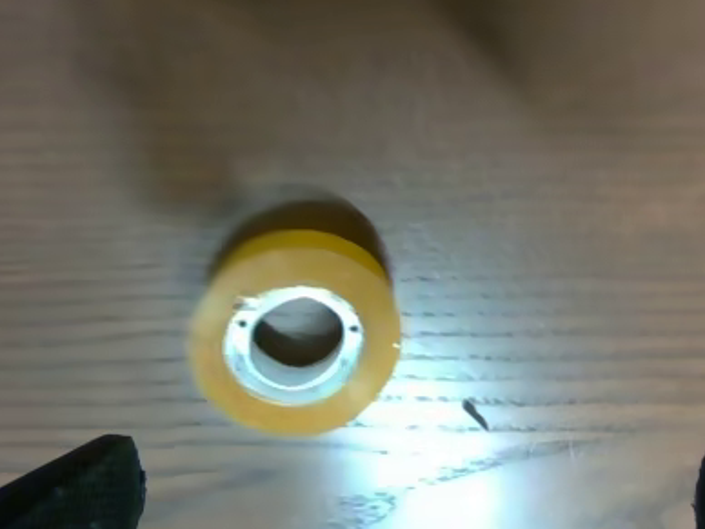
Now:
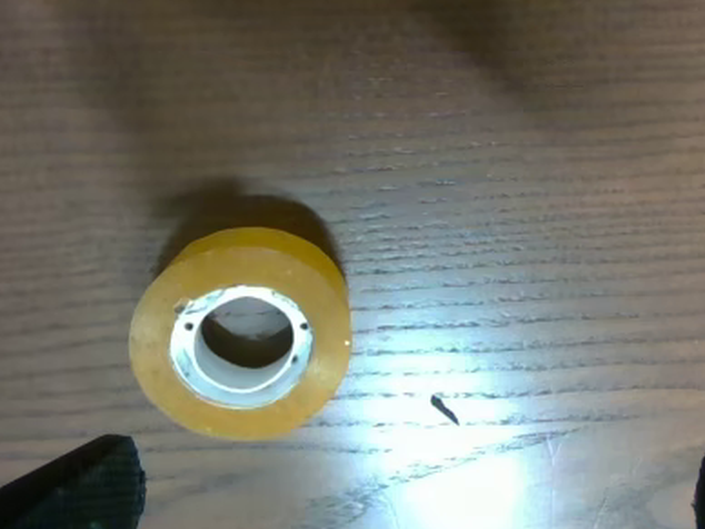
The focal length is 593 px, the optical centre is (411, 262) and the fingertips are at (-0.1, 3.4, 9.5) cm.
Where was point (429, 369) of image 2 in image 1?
[464, 375]
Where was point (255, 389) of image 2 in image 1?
[303, 388]
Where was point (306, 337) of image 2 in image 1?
[356, 339]
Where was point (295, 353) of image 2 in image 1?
[343, 354]
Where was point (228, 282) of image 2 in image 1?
[286, 282]
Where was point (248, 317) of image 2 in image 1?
[293, 317]
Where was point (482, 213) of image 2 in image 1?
[521, 227]
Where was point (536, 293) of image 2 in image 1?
[568, 306]
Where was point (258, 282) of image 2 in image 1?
[317, 284]
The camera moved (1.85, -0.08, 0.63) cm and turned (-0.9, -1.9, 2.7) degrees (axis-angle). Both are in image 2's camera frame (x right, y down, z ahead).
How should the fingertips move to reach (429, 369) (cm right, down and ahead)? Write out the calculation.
Match in image 1: (464, 375)
Lens distortion: small
With the camera's turn undone = (464, 375) rotated by (0.9, 1.9, -2.7) degrees = (489, 363)
Disparity in x = 489 - 429 = 60 px
Pixels from centre = 489 - 411 = 78 px
Depth = (focal length × move right - pixels from centre × move ahead) / disparity = (593 × 1.85 - 78 × 0.63) / 60 = (1097.05 - 49.14) / 60 = 1047.91 / 60 = 17.5 cm
Right of the camera = (x - centre x) × depth / focal length = (429 - 411) × 17.5 / 593 = 0.5 cm
Down from the camera = (y - centre y) × depth / focal length = (369 - 262) × 17.5 / 593 = 3.2 cm
From the fingertips = (right, down, depth) - fingertips = (0.5, 3.2, 17.5) - (-0.1, 3.4, 9.5) = (0.6, -0.2, 8.0) cm
Between the fingers? no
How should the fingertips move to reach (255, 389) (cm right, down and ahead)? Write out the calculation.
Match in image 1: (303, 388)
Lens distortion: small
With the camera's turn undone = (303, 388) rotated by (0.9, 1.9, -2.7) degrees = (329, 382)
Disparity in x = 329 - 255 = 74 px
Pixels from centre = 329 - 411 = -82 px
Depth = (focal length × move right - pixels from centre × move ahead) / disparity = (593 × 1.85 - (-82) × 0.63) / 74 = (1097.05 - (-51.66)) / 74 = 1148.71 / 74 = 15.5 cm
Right of the camera = (x - centre x) × depth / focal length = (255 - 411) × 15.5 / 593 = -4.1 cm
Down from the camera = (y - centre y) × depth / focal length = (389 - 262) × 15.5 / 593 = 3.3 cm
From the fingertips = (right, down, depth) - fingertips = (-4.1, 3.3, 15.5) - (-0.1, 3.4, 9.5) = (-4.0, -0.1, 6.0) cm
Between the fingers? no
